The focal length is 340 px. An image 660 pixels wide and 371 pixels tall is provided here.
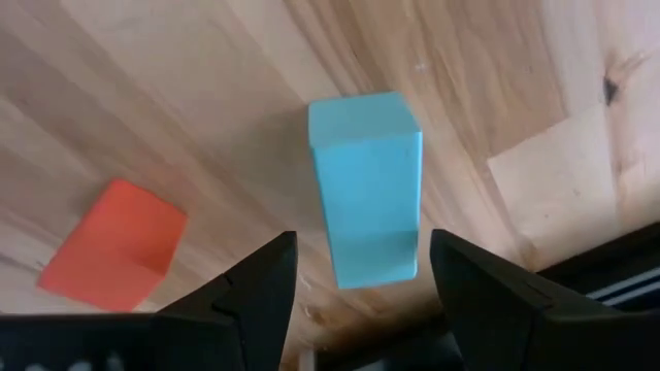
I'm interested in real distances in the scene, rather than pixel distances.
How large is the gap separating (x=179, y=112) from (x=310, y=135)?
0.157 ft

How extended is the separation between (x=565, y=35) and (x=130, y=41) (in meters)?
0.132

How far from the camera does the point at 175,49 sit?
0.097 m

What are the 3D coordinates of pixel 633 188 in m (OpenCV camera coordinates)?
(0.135, 0.001, 0.151)

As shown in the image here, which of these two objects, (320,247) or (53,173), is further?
(320,247)

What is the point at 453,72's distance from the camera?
11.0cm

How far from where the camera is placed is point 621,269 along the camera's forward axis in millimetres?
162

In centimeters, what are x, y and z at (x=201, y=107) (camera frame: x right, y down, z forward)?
(-4.4, -2.6, 10.8)

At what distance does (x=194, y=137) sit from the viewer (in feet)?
0.376

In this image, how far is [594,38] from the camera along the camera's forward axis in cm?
10.7

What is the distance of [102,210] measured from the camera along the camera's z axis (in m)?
0.107

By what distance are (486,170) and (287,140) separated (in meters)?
0.081

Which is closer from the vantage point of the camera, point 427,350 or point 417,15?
point 417,15

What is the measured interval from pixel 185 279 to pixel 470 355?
5.13 inches

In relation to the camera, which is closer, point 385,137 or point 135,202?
point 385,137

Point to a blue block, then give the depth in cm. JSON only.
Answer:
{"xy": [365, 188], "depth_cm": 9.8}

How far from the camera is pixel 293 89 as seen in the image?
0.108 m

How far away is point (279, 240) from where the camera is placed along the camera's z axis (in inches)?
3.79
